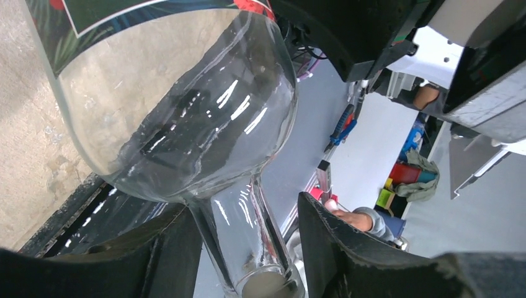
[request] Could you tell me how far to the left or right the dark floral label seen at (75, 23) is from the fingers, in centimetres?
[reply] Something like 4.5 cm left.
